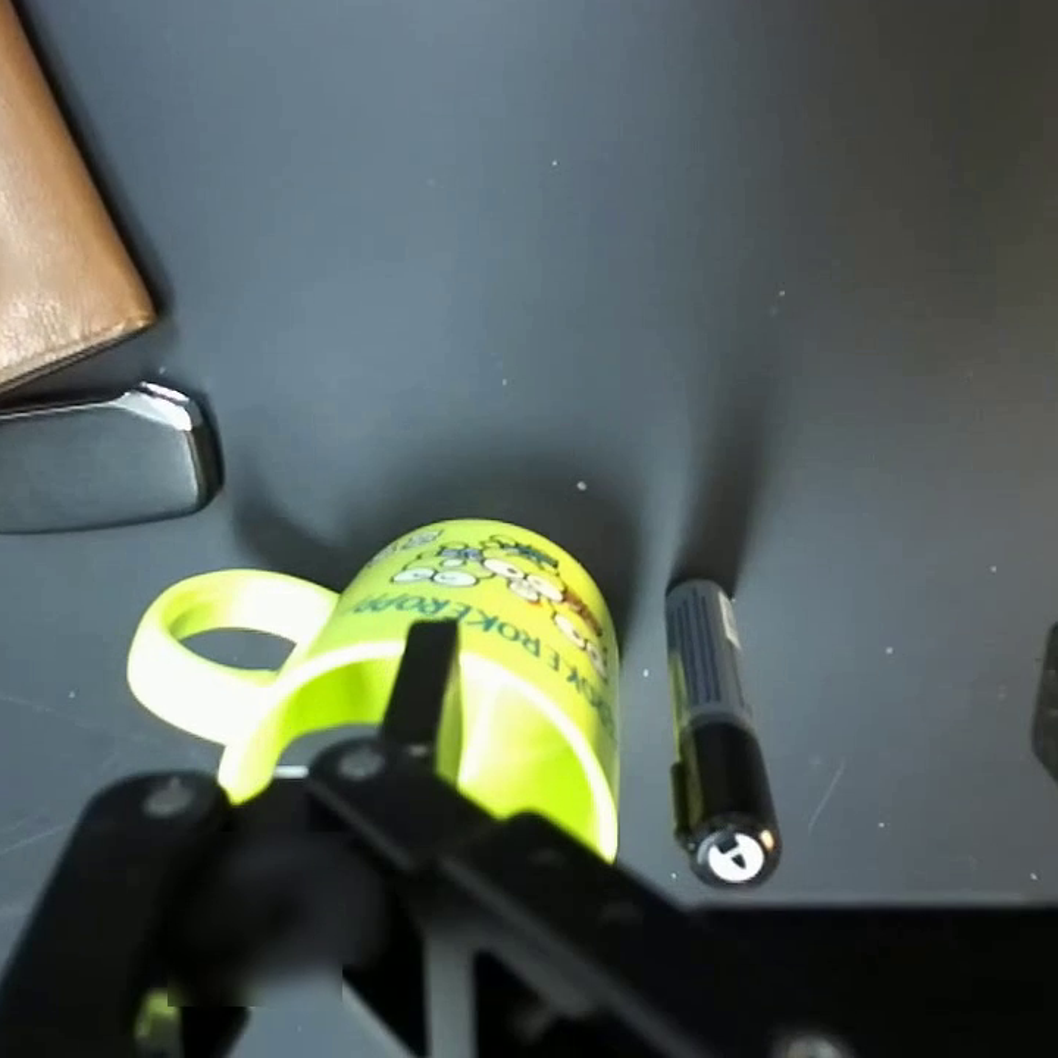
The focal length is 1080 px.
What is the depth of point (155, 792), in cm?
10.7
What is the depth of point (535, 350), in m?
0.293
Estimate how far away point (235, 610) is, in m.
0.288
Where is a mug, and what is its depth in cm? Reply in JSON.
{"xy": [468, 570], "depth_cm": 26.2}
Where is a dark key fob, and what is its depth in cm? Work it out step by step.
Position in the image: (88, 465)
Opposite edges: (71, 403), (96, 527)
Size in pixels = sqrt((96 - 71)**2 + (527 - 403)**2) = 126 px
True size ~ 3.5 cm
Depth = focal length * true size / size in pixels = 1080 * 3.5 / 126 = 30.0 cm
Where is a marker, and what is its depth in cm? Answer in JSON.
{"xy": [722, 788], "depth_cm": 20.0}
